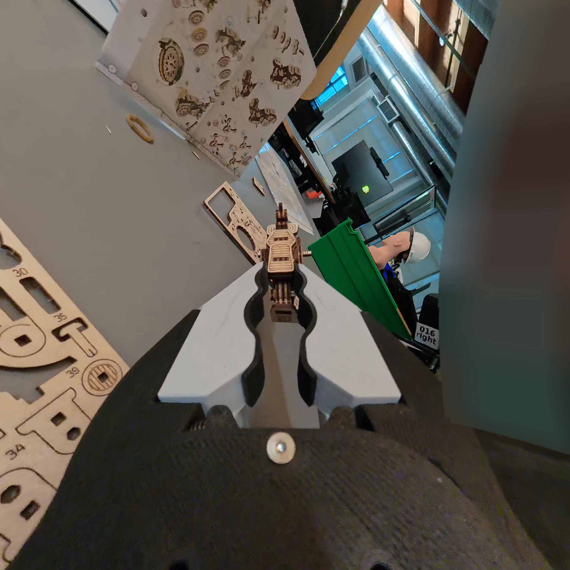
Query: Let me check the distance from the surface at <121, 124> to the surface at <2, 86>. Report lengths in meters.
Result: around 0.068 meters
Query: The surface at <2, 86> — depth? Report lengths in meters.
Result: around 0.116 meters
Query: Where along the depth axis is the surface at <121, 124>, counting from the camera? Report lengths in meters.
Result: around 0.179 meters
Query: Identify the one closer to the camera: the surface at <46, 107> or the surface at <417, 118>.
Result: the surface at <46, 107>
Query: Could you check which is nearer to the camera, the surface at <74, 200> or the surface at <293, 87>?
Result: the surface at <74, 200>
Query: More than 0.5 meters between the camera and the surface at <285, 351>? Yes or no?
Result: no
Query: Could you tell me how far apart the surface at <46, 107> and the surface at <417, 118> really are? Report lengths in meters.
Result: around 6.434 meters
